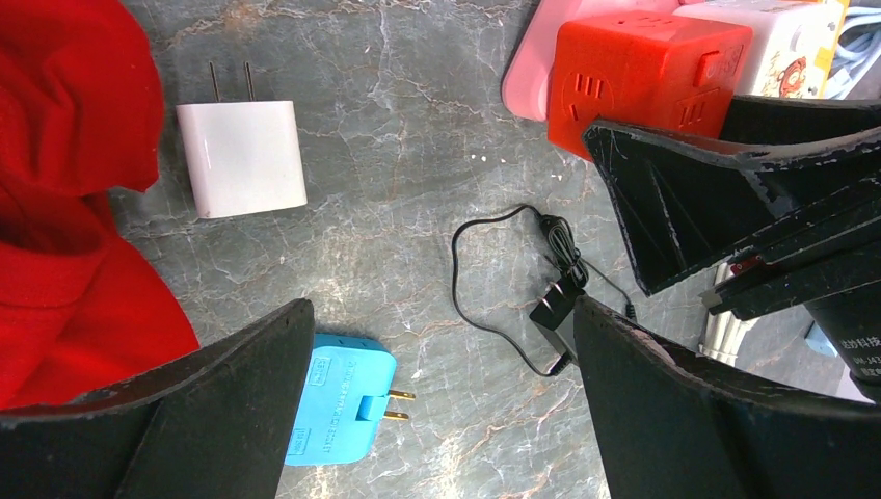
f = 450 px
- Tell me where the blue adapter is, measured from the fingertips: x, y, z in mm, camera axes x right, y down, z forward.
= [-49, 54, 78]
- Relative to the gripper's fingertips, what are the x, y and z of the white charger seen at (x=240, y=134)? Camera axes x right, y down, z forward; units mm.
= [-75, -62, 18]
